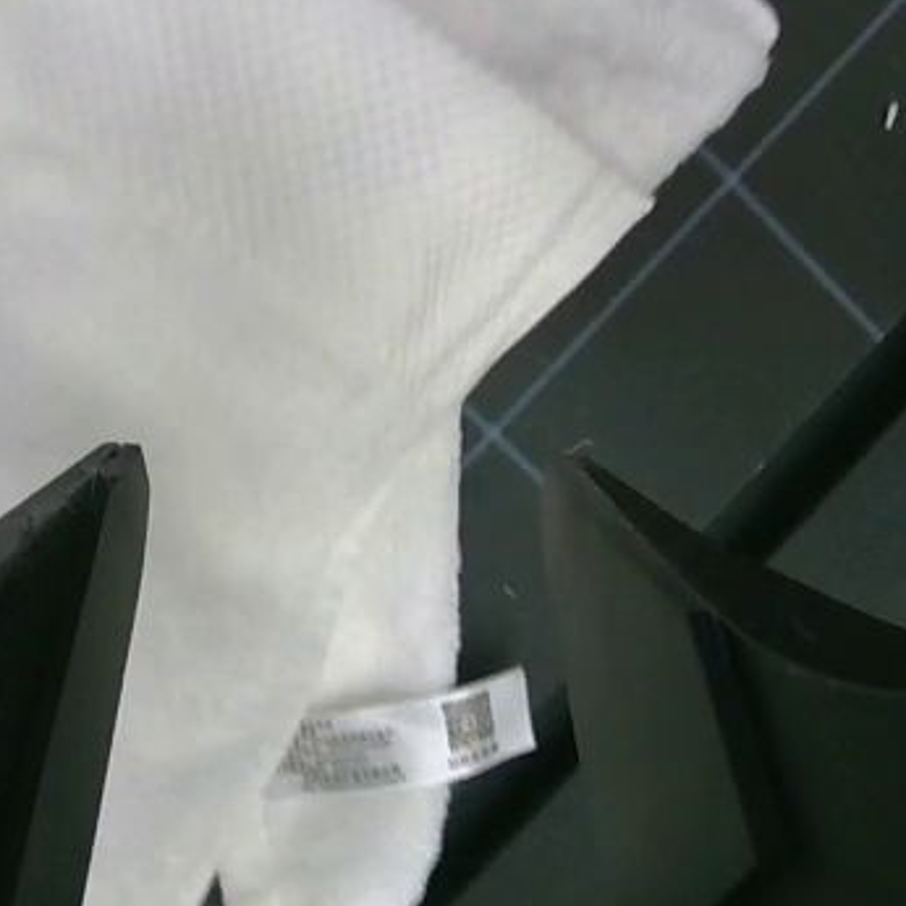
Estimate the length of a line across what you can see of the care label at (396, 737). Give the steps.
Real size ≈ 2.4 cm
Endpoints: (389, 706), (408, 785)
Apparent size = √((408 - 389)² + (785 - 706)²) = 81 px
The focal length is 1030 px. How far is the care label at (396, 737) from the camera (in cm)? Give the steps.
Distance = focal length · real size / apparent size = 1030 · 2.4 / 81 = 30.5 cm
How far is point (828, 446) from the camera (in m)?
0.32
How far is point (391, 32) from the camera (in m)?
0.24
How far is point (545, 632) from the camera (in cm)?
31.9
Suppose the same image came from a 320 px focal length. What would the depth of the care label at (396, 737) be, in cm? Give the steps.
Distance = focal length · real size / apparent size = 320 · 2.4 / 81 = 9.5 cm
